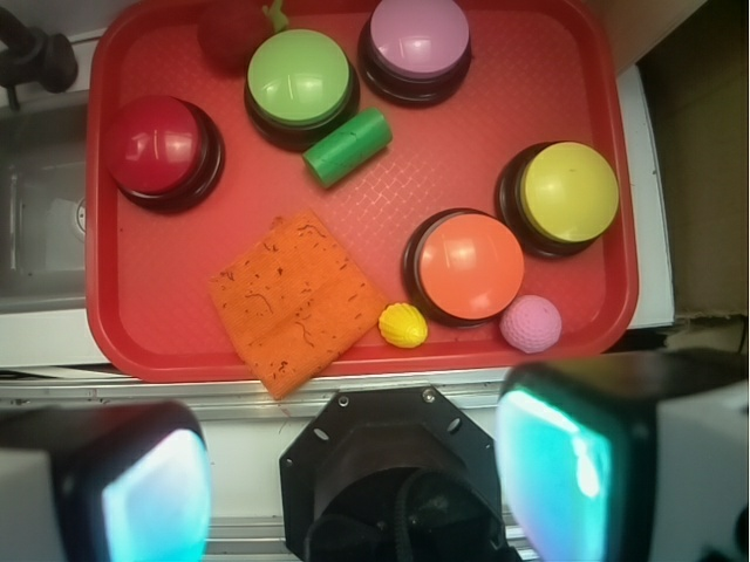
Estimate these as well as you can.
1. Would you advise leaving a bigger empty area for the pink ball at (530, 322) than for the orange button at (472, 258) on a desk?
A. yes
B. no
B
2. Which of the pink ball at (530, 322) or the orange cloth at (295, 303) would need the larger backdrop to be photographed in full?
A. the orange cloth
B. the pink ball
A
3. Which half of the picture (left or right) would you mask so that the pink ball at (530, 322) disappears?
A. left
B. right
B
